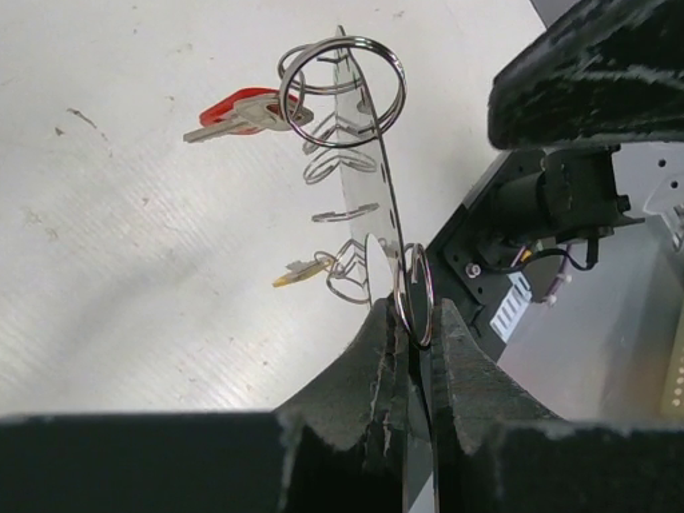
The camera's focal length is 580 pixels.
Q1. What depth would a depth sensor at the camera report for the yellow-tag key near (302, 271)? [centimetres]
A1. It's roughly 42.5 centimetres from the lens.

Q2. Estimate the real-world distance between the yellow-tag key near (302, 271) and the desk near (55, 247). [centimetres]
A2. Estimated: 15.2 centimetres.

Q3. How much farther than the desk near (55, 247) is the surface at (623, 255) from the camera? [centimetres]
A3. It's 32.1 centimetres farther away.

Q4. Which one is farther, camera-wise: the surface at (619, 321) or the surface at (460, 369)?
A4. My answer is the surface at (619, 321).

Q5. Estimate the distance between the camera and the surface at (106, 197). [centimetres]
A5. I'd estimate 37.4 centimetres.

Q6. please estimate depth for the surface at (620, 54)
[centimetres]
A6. Somewhere near 8.0 centimetres.

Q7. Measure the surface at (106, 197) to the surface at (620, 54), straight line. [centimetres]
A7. I'd say 34.7 centimetres.

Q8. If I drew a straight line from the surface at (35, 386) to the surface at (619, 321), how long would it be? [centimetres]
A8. The distance is about 58.3 centimetres.

